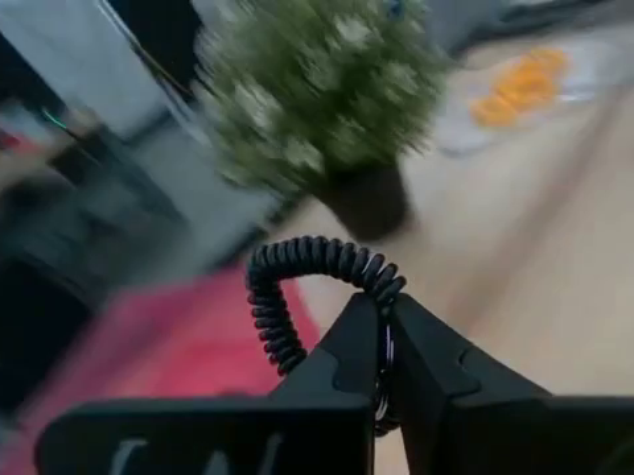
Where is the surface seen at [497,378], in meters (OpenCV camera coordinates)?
(0.027, 0.021, 0.062)

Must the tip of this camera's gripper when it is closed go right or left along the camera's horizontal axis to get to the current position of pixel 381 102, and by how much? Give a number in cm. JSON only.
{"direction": "right", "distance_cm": 2.5}

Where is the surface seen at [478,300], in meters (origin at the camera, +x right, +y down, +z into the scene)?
(0.115, 0.044, 0.295)

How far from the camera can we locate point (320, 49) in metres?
0.279

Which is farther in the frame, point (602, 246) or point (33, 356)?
point (33, 356)

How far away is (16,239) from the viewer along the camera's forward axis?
254.0 cm

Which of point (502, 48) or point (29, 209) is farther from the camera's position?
point (29, 209)

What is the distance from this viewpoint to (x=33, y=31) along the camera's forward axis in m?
3.664

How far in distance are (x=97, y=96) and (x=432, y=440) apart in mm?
4608

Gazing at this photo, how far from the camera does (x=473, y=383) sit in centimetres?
6.0

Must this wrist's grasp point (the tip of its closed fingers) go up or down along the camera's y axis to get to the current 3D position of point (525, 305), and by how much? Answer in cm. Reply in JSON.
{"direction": "down", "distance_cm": 2.5}

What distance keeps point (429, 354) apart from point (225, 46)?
0.921 ft

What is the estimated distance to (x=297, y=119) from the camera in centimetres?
28.4

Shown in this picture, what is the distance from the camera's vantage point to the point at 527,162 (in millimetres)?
385

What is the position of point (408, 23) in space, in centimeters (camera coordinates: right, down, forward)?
(6.4, -15.0, 29.5)

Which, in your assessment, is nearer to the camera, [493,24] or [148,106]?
[493,24]

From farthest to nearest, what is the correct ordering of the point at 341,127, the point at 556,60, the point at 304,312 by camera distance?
the point at 556,60, the point at 304,312, the point at 341,127

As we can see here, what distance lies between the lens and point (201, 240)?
2419 millimetres

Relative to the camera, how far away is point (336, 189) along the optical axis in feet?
1.114

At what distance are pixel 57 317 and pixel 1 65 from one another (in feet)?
6.651

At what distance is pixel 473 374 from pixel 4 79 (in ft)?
12.358

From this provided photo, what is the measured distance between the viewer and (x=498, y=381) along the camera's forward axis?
60 mm

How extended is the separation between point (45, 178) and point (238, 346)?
2782mm

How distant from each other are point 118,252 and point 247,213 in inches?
37.12

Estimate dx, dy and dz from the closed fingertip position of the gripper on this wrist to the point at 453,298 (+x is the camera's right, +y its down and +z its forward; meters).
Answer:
(0.083, 0.025, 0.197)

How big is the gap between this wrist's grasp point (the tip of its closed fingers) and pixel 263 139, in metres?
0.202

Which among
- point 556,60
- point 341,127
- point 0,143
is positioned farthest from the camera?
point 0,143
